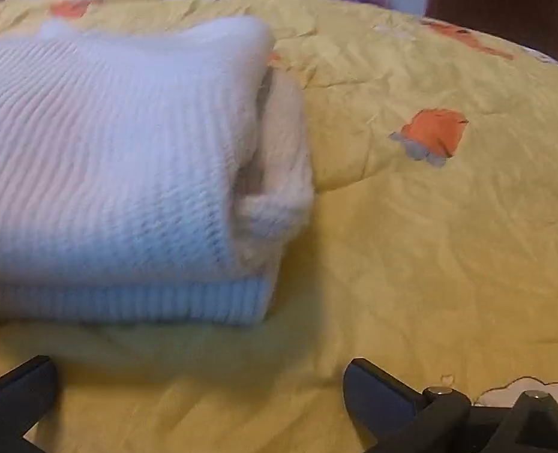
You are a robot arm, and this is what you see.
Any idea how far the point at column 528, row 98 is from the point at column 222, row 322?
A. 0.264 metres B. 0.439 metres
B
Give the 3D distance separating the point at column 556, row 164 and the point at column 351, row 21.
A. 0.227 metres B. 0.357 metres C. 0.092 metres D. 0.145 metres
B
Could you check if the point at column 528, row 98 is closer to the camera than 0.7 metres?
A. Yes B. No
A
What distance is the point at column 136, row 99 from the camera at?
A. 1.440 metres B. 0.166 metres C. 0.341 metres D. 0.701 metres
B
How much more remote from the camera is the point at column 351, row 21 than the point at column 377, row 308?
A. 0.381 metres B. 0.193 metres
A
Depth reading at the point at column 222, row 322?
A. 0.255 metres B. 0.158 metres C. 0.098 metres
B
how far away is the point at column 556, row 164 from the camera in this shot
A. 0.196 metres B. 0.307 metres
B
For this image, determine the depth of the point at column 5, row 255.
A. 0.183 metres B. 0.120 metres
B
